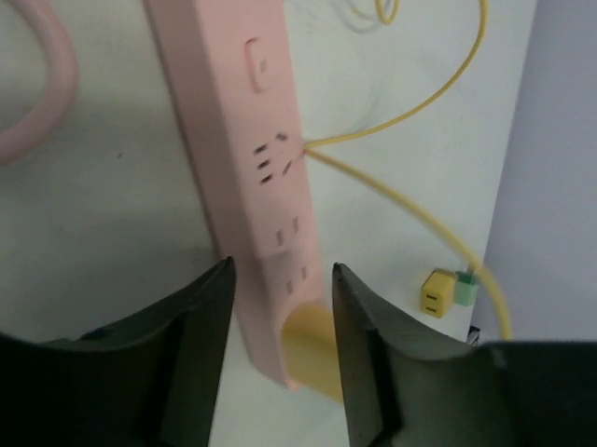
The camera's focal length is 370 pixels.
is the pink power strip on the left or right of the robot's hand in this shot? left
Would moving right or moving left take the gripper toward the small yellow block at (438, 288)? right
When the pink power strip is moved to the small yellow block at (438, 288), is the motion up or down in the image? down
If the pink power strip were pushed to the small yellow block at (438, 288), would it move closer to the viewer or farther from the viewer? farther
